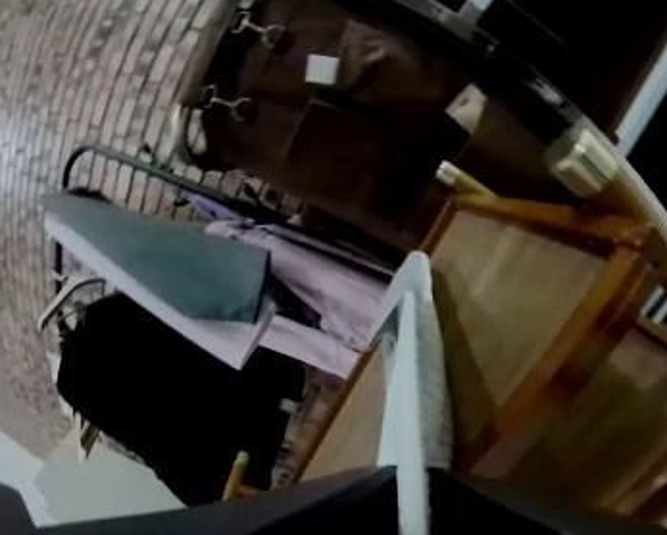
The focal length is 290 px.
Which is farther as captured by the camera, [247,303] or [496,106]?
[247,303]

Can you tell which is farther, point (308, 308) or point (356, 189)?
point (308, 308)

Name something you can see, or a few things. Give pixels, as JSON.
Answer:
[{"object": "table", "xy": [539, 291]}, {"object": "thin white sole", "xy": [416, 405]}]

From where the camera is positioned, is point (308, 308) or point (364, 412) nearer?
point (364, 412)

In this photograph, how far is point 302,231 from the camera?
59.0 centimetres

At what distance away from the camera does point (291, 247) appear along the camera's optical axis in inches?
21.07

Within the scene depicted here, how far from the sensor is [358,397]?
0.374 m

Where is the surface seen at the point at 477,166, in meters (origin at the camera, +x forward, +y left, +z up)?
(0.348, -0.182, 0.140)

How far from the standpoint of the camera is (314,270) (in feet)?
1.649

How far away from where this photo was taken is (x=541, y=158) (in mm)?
332

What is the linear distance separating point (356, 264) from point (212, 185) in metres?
0.365

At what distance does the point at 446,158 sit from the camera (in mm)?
370

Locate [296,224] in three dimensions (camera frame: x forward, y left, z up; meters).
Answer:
(0.607, 0.074, 0.087)

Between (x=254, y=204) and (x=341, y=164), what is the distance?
11.79 inches

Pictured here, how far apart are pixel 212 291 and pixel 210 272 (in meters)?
0.027

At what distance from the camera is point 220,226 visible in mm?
561

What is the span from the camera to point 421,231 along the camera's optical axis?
42.7cm

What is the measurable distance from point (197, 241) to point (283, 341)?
0.270 metres
